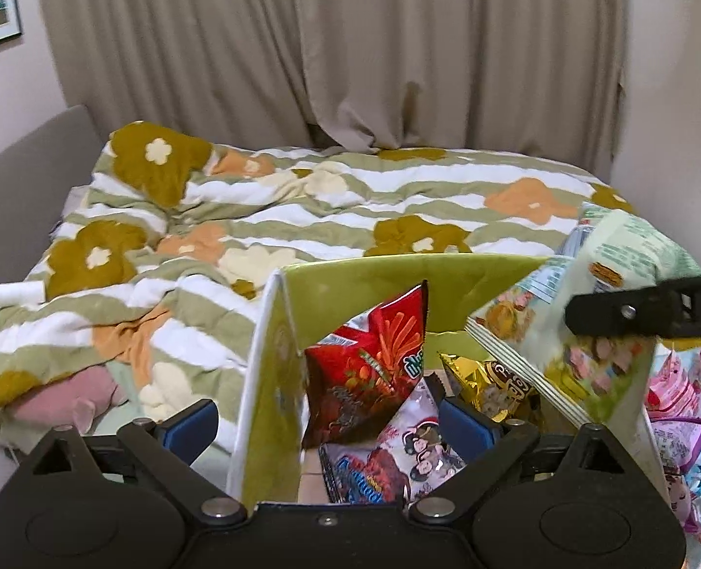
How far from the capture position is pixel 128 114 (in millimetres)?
1101

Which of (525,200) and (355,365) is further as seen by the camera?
(525,200)

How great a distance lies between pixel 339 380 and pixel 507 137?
1.35 m

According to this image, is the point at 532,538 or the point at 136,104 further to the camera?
the point at 136,104

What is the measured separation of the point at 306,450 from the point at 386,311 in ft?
0.44

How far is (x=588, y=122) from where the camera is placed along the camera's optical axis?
114.0 cm

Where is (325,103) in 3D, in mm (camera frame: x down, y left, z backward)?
(-597, 73, -1091)

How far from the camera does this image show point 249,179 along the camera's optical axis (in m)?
0.94

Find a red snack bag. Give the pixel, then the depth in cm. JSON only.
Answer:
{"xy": [366, 365], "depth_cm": 24.3}

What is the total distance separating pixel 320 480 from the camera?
0.26 m

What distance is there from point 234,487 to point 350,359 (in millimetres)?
115

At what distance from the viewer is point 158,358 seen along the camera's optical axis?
21.43 inches

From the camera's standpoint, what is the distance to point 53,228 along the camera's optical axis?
2.755 ft

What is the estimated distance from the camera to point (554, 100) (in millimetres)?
1098

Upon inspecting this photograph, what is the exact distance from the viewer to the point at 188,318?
60.2 cm

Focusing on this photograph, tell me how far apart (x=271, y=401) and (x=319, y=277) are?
0.10m

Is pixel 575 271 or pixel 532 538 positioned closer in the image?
pixel 532 538

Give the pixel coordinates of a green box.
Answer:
[432,283]

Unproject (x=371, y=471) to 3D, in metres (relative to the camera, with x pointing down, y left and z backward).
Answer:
(0.117, -0.015, -0.207)

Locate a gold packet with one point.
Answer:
(491, 382)
